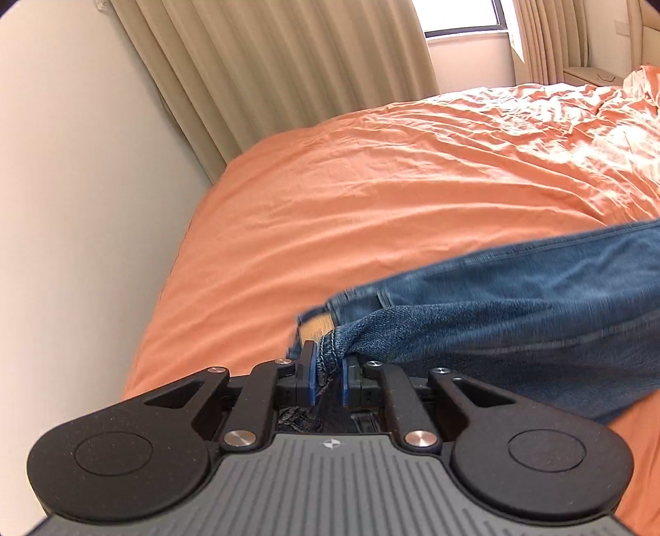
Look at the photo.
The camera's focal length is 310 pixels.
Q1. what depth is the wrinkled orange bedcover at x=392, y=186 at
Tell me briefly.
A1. Looks like 60.0 centimetres.

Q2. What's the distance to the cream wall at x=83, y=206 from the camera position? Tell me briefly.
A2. Looks like 79.8 centimetres.

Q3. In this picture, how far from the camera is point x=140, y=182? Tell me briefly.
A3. Approximately 113.4 centimetres.

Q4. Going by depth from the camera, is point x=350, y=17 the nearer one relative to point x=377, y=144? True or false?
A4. False.

